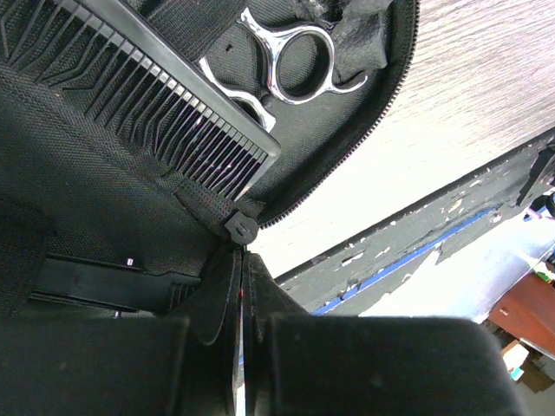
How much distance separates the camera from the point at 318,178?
0.157 m

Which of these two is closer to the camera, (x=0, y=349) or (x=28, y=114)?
(x=0, y=349)

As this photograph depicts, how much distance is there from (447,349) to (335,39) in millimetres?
109

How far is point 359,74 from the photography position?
0.136 m

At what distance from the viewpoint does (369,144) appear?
184 millimetres

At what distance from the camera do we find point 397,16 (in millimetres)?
125

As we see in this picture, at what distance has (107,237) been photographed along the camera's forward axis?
0.115 metres

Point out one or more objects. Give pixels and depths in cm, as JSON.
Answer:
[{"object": "black clip", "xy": [96, 280], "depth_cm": 10.7}, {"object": "black comb", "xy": [165, 96], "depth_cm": 9.6}]

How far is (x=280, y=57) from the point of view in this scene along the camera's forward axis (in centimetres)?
11.1

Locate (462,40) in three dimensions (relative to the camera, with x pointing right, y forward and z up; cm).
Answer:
(8.3, 17.5, 7.6)

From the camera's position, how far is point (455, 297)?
52.0 cm

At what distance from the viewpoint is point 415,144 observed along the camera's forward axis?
8.27 inches

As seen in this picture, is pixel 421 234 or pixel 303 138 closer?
pixel 303 138

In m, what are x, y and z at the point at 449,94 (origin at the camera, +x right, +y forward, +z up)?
(0.087, 0.198, 0.058)

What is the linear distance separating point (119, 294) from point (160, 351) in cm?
9.0

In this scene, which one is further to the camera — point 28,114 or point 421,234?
point 421,234

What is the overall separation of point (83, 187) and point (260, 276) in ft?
0.185

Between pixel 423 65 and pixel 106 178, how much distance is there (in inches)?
5.58
